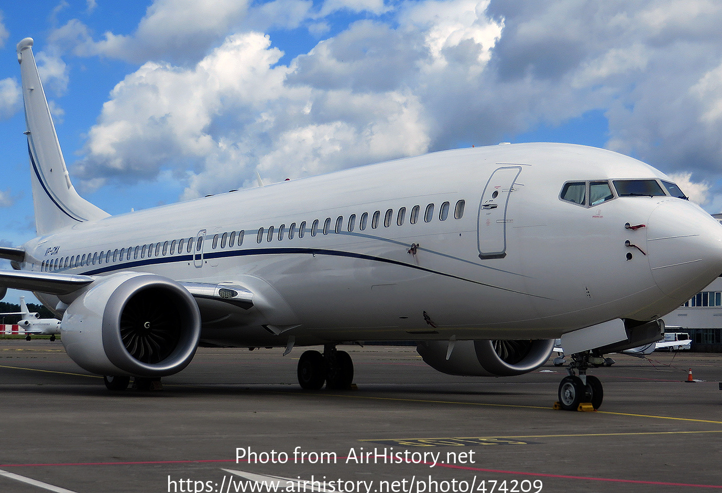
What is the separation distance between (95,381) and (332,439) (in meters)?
13.4

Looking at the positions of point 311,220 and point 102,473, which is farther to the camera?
point 311,220

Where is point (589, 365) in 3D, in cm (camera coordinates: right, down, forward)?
(335, 175, 1242)

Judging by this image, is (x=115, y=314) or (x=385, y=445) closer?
(x=385, y=445)

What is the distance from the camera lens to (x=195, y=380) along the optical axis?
2147cm

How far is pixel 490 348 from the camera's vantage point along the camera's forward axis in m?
17.2

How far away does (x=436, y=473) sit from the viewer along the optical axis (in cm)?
666

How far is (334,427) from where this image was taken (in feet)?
32.8

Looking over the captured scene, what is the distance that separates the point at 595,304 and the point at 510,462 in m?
5.01

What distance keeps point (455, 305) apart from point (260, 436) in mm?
4954

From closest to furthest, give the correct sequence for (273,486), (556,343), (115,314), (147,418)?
1. (273,486)
2. (147,418)
3. (115,314)
4. (556,343)

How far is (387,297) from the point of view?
1409 centimetres

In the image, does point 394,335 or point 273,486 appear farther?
point 394,335

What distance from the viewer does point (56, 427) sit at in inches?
378

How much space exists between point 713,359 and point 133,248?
1539 inches

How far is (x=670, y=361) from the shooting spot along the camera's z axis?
4475 cm

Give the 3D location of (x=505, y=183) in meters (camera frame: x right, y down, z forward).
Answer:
(2.19, -0.95, 12.77)

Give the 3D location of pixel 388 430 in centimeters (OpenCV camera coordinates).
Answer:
(32, 213, 974)

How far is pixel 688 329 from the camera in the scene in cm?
7739

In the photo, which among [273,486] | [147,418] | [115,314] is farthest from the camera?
[115,314]

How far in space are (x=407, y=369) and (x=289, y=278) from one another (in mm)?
14436

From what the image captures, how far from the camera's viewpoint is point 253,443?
8.43 metres

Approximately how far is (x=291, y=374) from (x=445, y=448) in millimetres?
17660
